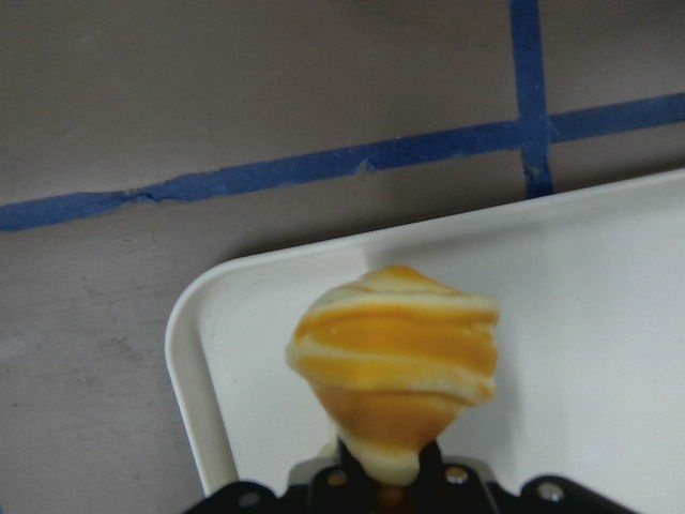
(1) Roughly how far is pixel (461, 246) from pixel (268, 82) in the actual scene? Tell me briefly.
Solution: Straight line: 0.091 m.
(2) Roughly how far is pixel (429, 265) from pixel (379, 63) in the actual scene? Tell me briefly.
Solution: Straight line: 0.074 m.
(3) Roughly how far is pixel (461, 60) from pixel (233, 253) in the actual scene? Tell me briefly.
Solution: Straight line: 0.107 m.
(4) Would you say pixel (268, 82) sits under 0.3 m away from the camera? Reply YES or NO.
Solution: YES
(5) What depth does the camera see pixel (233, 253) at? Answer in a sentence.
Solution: That's 0.186 m.
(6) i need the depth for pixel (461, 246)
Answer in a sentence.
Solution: It's roughly 0.184 m from the lens.
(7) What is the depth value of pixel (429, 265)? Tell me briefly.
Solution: Depth: 0.185 m.
